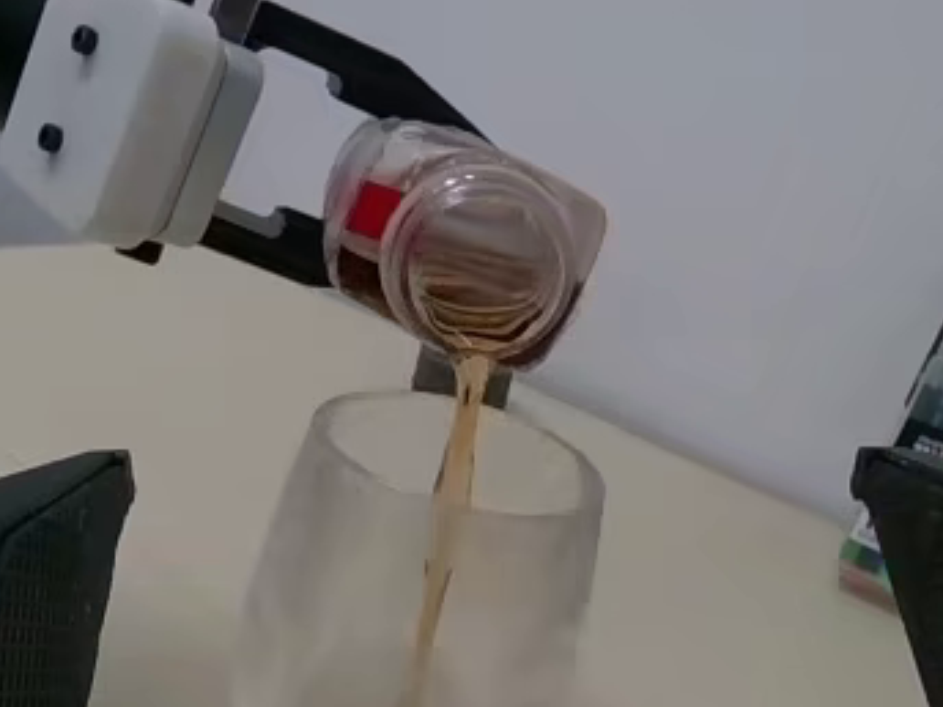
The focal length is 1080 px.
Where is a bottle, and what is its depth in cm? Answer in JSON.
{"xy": [459, 239], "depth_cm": 20.8}
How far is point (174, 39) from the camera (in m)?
0.18
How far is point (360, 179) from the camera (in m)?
0.22
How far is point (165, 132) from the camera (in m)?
0.19
